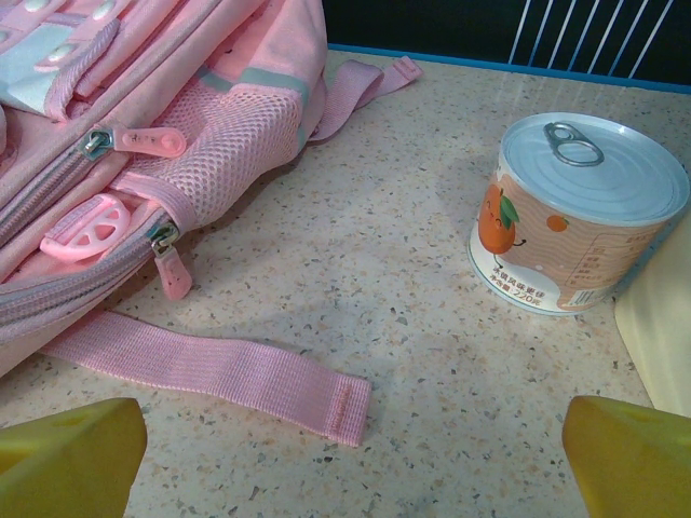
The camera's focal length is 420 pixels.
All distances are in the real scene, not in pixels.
Judging from the image, how far is the spot at (x=271, y=358) from the spot at (x=80, y=300)? ~7.4 centimeters
Judging from the image, how far is the spot at (x=472, y=62) from the loose pink strap at (x=217, y=372)? ~36.8 centimeters
Judging from the image, how far is the spot at (x=316, y=24) from the small orange-print can at (x=583, y=210)? ~17.5 centimeters
Judging from the image, how far is the spot at (x=401, y=436) from the spot at (x=363, y=18)? ~38.6 centimeters
